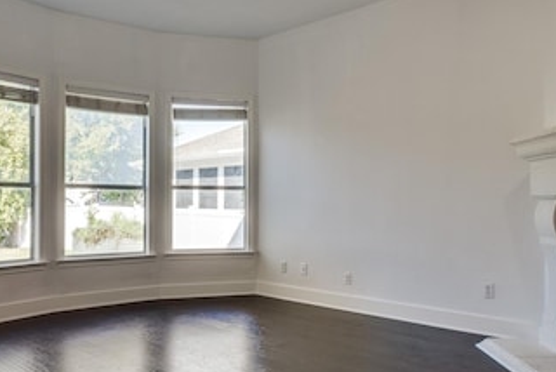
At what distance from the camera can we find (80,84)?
5283 millimetres

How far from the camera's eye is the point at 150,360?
354 cm

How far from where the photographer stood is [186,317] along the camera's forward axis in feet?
15.8

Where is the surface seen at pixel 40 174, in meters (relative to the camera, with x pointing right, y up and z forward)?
(-2.45, 0.11, 5.02)

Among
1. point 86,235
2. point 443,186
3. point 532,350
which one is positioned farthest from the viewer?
point 86,235

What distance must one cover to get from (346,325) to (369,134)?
1.94 meters

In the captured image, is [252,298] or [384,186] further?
[252,298]

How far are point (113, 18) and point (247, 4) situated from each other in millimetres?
1555

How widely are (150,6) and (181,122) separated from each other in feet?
4.63

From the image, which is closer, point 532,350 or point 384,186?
point 532,350

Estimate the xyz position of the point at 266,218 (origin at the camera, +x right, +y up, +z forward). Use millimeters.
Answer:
(-137, -403, 5949)

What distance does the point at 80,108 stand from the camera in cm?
534

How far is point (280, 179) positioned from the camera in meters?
5.83

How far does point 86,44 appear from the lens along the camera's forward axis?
5.35 m

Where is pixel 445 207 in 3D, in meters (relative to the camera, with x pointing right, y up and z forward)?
(1.54, -0.20, 4.37)

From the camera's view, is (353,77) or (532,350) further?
(353,77)

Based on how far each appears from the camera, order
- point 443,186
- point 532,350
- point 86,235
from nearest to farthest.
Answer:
point 532,350 → point 443,186 → point 86,235

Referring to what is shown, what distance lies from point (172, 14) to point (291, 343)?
359 centimetres

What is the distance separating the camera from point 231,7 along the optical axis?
501cm

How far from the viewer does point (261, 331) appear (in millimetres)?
4309

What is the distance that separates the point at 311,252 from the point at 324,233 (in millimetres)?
286

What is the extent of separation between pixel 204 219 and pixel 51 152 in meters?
1.86

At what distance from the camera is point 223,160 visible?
604 cm
